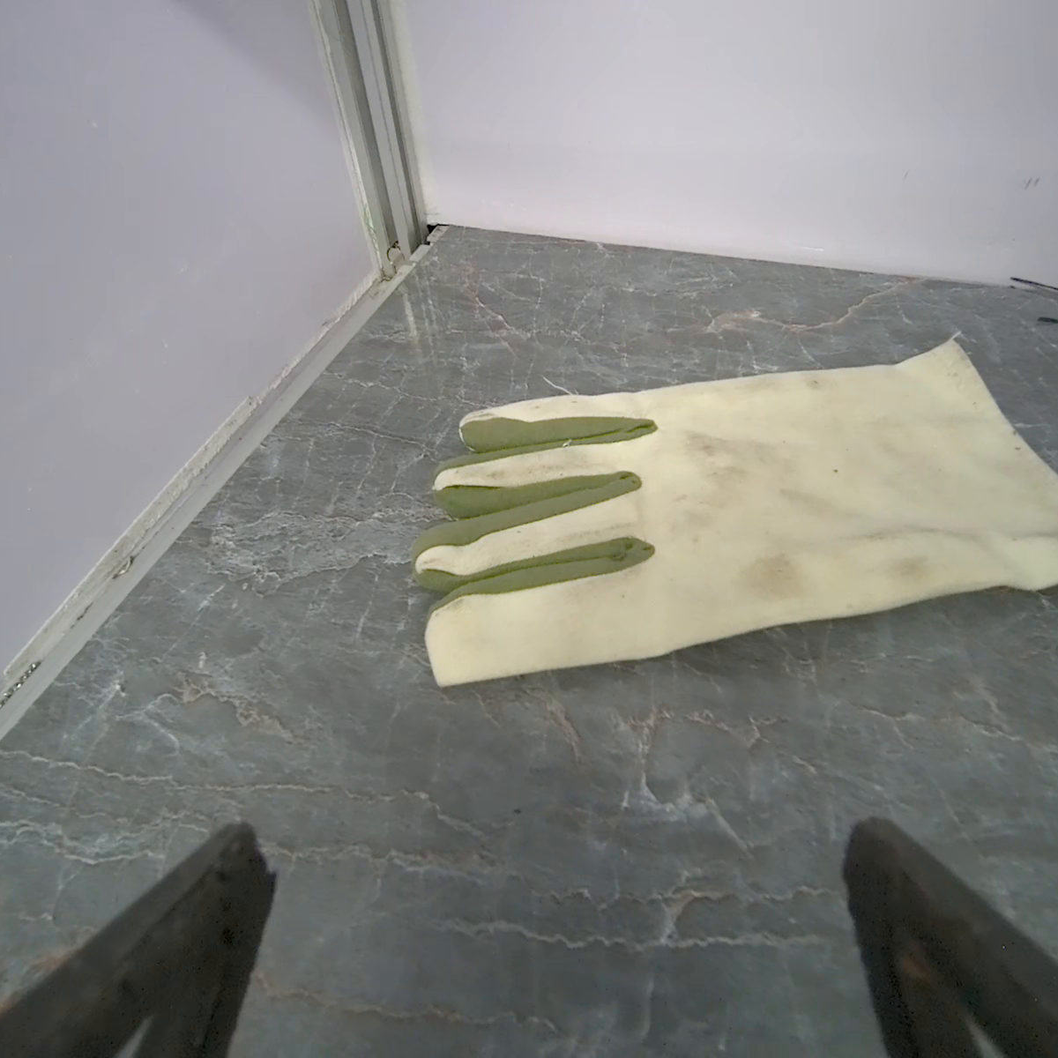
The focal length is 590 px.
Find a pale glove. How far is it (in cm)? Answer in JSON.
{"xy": [743, 512], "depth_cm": 23.2}
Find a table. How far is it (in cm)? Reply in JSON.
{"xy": [514, 733], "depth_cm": 18.6}
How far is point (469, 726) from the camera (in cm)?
18.8
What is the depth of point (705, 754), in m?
0.180
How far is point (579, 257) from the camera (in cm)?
39.1
